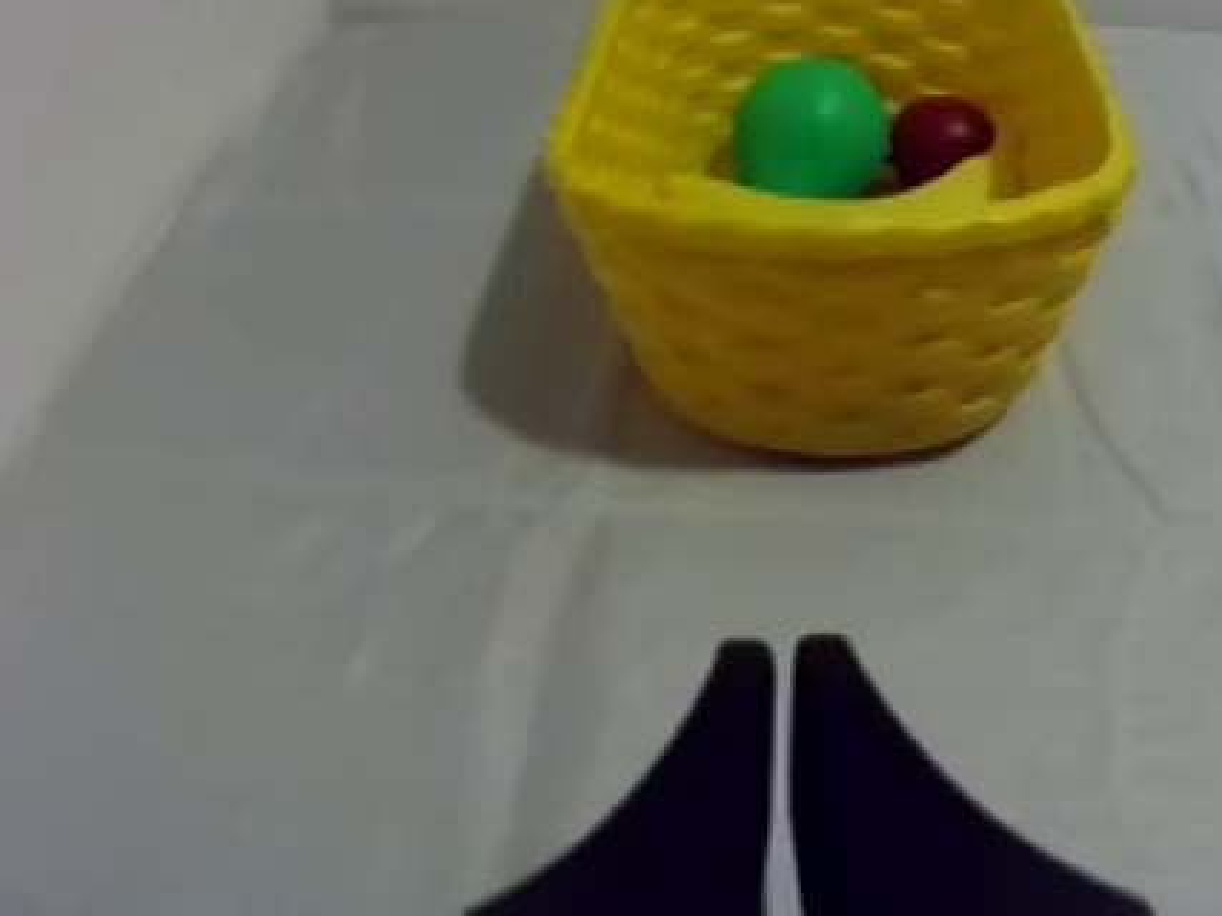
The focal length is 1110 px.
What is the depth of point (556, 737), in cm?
30.8
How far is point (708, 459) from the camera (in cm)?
38.6
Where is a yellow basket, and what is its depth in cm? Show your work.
Pixel: (839, 313)
Opposite edges: (553, 191), (1128, 191)
Span in the image = 1128 - 553 = 575 px
Real span ≈ 17.5 cm
Distance from the camera = focal length × real span / span in the image = 1110 × 17.5 / 575 = 33.8 cm
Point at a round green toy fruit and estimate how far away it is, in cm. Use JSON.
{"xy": [808, 124], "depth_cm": 45.2}
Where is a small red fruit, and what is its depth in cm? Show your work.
Pixel: (942, 130)
Opposite edges: (891, 156), (983, 110)
Span in the image = √((983 - 891)² + (156 - 110)²) = 103 px
Real span ≈ 4.5 cm
Distance from the camera = focal length × real span / span in the image = 1110 × 4.5 / 103 = 48.5 cm
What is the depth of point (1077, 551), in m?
0.35
